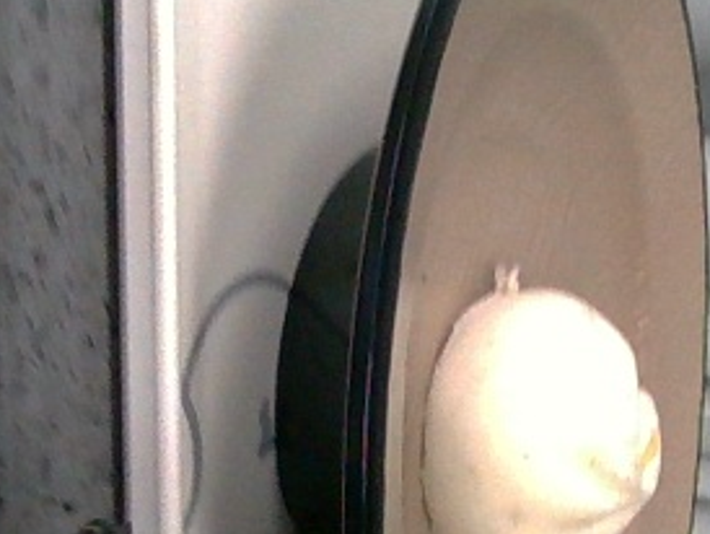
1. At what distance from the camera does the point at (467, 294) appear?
It's 7.7 inches away.
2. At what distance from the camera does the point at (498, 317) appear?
It's 7.3 inches away.
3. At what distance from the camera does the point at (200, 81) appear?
It's 6.6 inches away.
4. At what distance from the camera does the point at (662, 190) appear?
It's 10.9 inches away.
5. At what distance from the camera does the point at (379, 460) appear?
It's 4.8 inches away.
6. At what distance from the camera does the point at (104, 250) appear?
It's 6.0 inches away.
